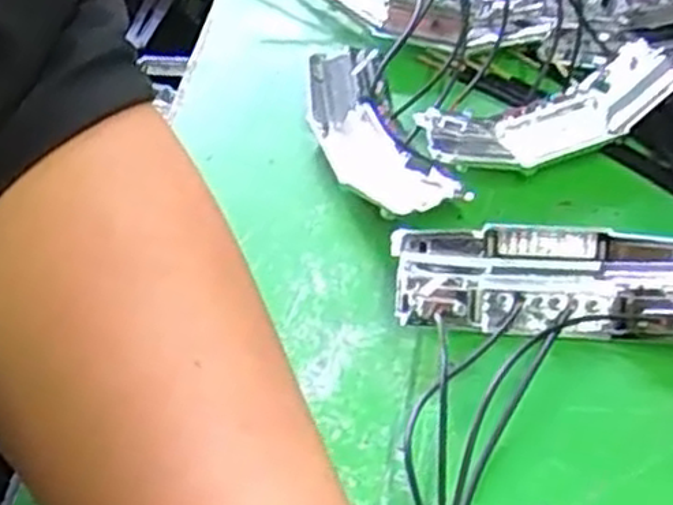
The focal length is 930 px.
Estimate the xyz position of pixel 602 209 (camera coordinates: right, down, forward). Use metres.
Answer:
(0.097, -0.016, 0.348)

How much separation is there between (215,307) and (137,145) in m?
0.049

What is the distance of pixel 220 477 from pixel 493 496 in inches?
4.93

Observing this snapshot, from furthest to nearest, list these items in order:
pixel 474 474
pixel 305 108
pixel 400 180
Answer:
pixel 305 108 > pixel 400 180 > pixel 474 474

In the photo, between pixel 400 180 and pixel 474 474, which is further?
pixel 400 180

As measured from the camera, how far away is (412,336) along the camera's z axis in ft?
1.015

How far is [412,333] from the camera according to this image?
0.309m

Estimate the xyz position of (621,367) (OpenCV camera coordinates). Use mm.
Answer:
(89, 36, 299)

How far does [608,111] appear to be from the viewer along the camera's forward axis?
1.184ft

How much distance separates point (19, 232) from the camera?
206mm

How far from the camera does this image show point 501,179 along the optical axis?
351 millimetres

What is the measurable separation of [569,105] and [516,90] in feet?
0.099

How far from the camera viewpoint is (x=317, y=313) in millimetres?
324

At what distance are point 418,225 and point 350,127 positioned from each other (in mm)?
70

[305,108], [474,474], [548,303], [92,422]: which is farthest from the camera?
[305,108]

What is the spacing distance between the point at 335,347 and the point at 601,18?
179 millimetres

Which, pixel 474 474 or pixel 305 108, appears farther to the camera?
pixel 305 108

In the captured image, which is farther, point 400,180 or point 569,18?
point 569,18

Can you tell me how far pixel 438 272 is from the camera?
0.313 metres

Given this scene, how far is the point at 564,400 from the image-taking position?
29.4cm

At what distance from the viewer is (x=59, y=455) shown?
196 mm

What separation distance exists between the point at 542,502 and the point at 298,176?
15.9 cm

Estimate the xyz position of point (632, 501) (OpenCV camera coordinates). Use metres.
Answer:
(0.083, 0.070, 0.270)
